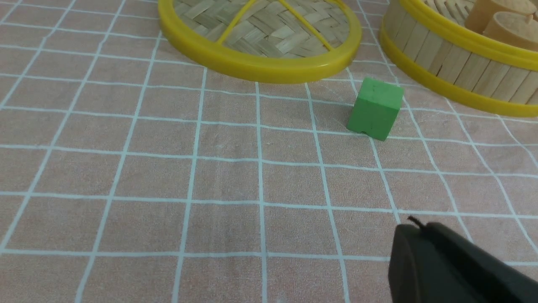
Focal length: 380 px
Input: The green cube — how wide is it in reality?
a) 98 millimeters
b) 59 millimeters
c) 163 millimeters
d) 36 millimeters
Output: d)
